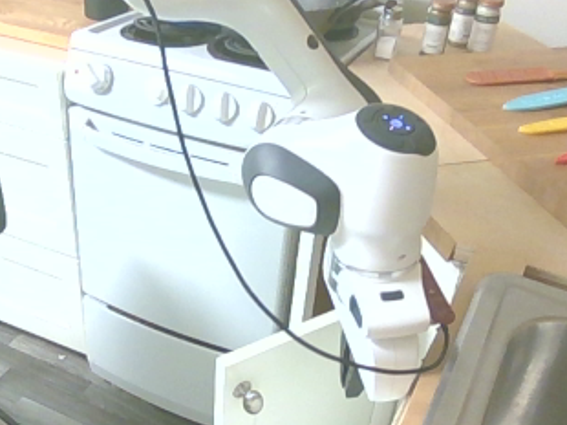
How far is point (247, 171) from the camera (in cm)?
65.9
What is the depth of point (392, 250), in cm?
64.3
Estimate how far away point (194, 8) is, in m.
0.628
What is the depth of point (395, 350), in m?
0.658
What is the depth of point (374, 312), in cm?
64.8
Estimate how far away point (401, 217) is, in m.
0.614
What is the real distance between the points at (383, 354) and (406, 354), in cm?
2.3
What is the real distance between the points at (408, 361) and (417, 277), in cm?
7.9
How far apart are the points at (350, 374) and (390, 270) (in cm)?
17.0
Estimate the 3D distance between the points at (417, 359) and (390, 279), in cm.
7.9
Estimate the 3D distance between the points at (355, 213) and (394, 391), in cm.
17.7
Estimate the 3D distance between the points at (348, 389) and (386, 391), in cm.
13.3
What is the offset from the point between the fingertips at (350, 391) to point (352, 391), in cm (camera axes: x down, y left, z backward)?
-0.2, 0.1, 1.8
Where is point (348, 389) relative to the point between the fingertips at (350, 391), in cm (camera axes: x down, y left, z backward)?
-0.5, 0.6, 2.2
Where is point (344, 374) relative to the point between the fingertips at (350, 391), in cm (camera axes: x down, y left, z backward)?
-2.2, 1.1, 2.6
